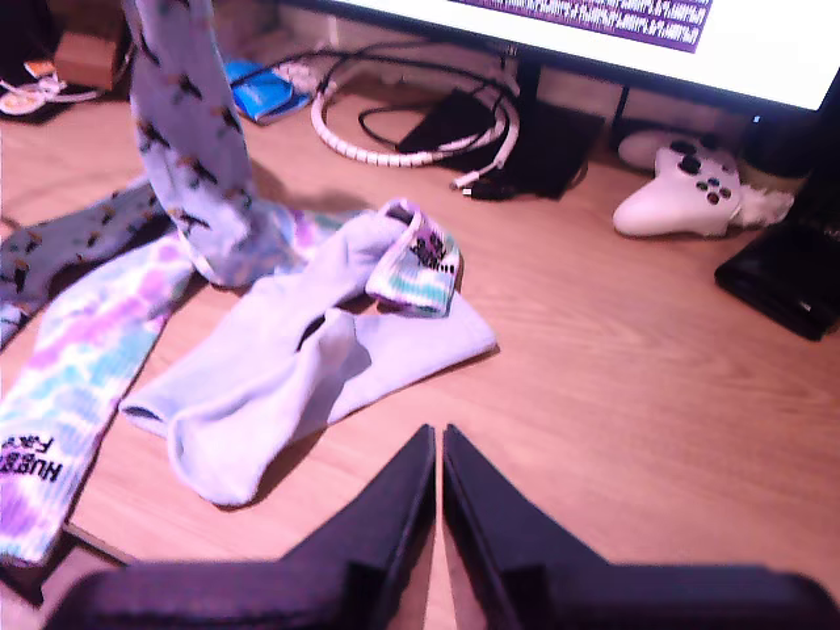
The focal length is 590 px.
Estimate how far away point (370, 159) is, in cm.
60.1
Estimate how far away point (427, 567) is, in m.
0.11
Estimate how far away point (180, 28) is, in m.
0.33
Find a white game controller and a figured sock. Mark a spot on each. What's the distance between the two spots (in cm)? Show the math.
White game controller: at (692, 196), depth: about 51.3 cm
Figured sock: at (103, 324), depth: about 41.4 cm
Difference across the image: about 46.5 cm
Depth difference = 51.3 - 41.4 = 9.9 cm
Total distance = sqrt(difference across the image^2 + depth difference^2) = sqrt(46.5^2 + 9.9^2) = 47.5 cm
